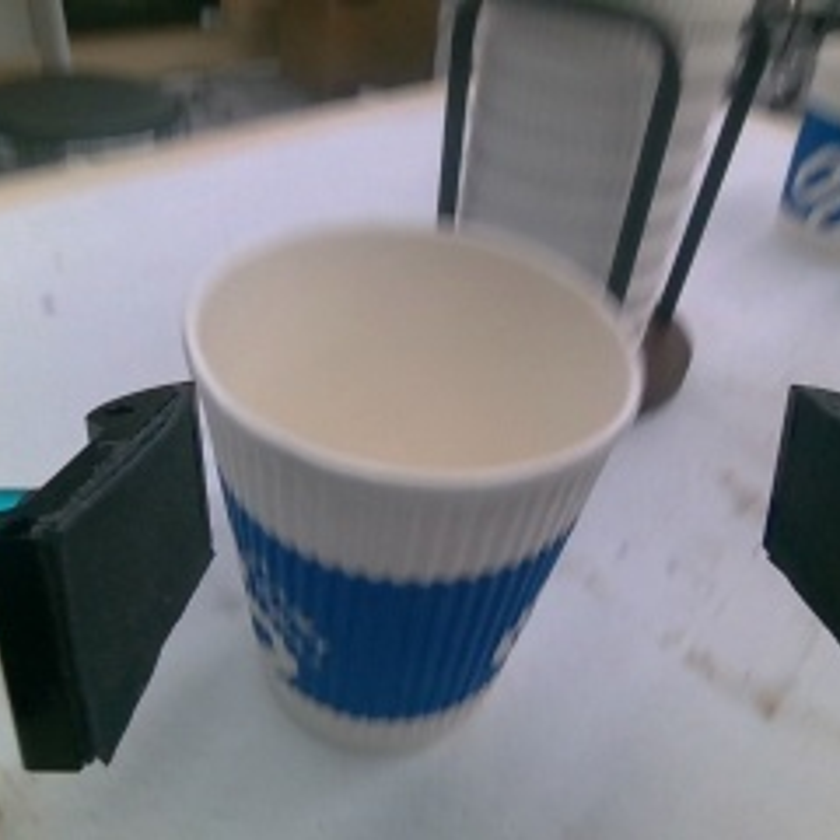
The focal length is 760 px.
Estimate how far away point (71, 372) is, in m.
0.258
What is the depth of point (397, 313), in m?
0.162
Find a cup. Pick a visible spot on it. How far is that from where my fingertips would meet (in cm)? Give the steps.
Where the fingertips would meet: at (485, 469), depth ≈ 11.4 cm
Cup: at (411, 358), depth ≈ 16.5 cm
Forward = object depth − fingertip depth = 16.5 − 11.4 = 5.1 cm
Right of the fingertips ≈ -1.2 cm
Down from the fingertips ≈ -2.1 cm
Total distance = √(forward² + right² + down²) = √(5.1² + (-1.2)² + (-2.1)²) = 5.6 cm
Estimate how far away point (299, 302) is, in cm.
15.2
